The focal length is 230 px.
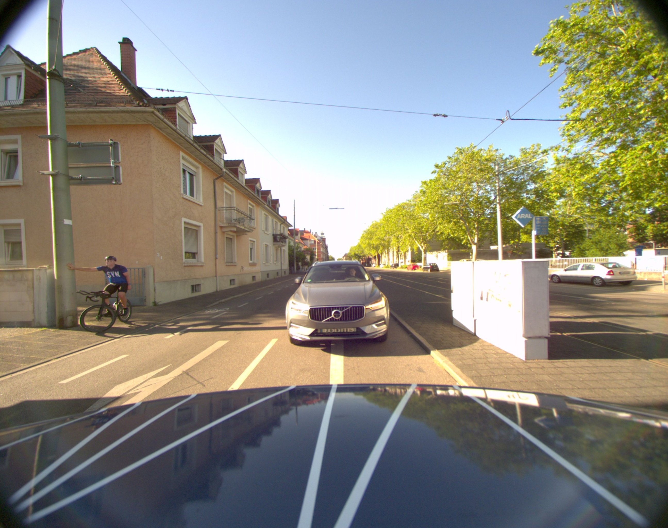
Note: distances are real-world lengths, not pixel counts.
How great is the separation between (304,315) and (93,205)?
10985 mm

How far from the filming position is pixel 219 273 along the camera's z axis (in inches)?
570

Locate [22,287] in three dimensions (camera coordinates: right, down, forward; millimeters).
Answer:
(-7715, 520, 5792)

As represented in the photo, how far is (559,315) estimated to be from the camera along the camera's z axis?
6405mm

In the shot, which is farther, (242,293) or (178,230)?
(242,293)

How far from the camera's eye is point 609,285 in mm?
14367

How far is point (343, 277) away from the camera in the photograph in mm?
7397

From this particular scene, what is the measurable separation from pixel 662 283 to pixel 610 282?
192 centimetres

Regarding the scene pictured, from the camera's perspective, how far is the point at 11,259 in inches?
381

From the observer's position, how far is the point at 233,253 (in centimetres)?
1671

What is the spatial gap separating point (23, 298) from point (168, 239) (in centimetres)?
484

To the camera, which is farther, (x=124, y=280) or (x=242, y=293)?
(x=242, y=293)

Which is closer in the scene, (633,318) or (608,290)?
(633,318)

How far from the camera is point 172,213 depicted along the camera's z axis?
10439 millimetres

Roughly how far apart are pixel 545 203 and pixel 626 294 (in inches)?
667

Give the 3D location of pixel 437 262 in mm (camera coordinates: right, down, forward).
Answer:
(21133, -898, 48354)

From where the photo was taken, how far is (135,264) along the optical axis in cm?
925

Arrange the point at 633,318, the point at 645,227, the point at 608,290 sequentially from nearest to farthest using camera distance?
the point at 633,318
the point at 608,290
the point at 645,227

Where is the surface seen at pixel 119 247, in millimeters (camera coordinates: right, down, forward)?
(-8484, -750, 9224)

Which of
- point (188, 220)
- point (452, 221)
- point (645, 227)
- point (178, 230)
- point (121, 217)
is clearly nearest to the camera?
point (121, 217)

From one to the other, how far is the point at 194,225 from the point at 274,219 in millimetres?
15288

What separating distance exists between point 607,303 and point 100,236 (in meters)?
18.5

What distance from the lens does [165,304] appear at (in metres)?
9.85
